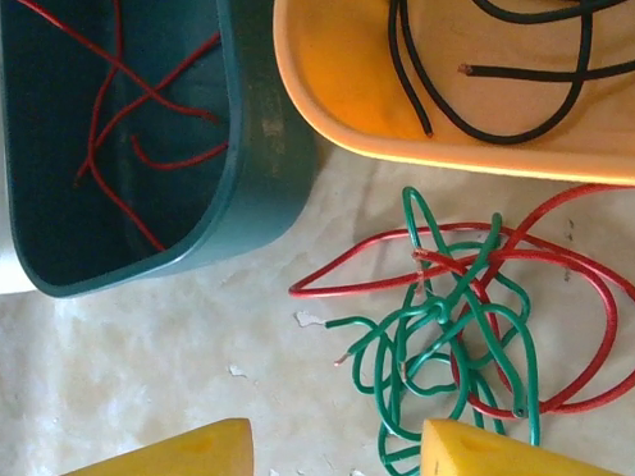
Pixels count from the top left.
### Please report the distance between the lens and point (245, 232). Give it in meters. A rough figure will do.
About 0.20 meters

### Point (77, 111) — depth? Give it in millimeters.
About 299 millimeters

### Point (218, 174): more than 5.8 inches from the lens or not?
Yep

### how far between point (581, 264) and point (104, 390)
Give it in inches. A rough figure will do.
About 11 inches

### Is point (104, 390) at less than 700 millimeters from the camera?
Yep

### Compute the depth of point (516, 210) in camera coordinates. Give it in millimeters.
About 180 millimeters

